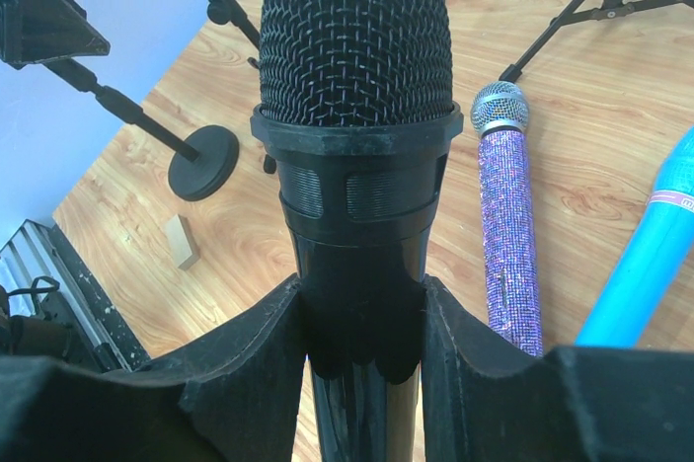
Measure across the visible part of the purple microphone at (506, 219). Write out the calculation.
Real span ≈ 3.7 cm
Endpoints: (483, 221), (532, 218)
Apparent span = √((532 - 483)² + (221 - 218)²) = 49 px
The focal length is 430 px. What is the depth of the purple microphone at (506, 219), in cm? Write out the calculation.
Depth = focal length × real span / apparent span = 430 × 3.7 / 49 = 32.5 cm
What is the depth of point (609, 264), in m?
0.316
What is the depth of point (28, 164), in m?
0.670
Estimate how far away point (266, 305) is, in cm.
11.1
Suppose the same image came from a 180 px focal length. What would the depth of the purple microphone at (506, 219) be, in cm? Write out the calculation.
Depth = focal length × real span / apparent span = 180 × 3.7 / 49 = 13.6 cm
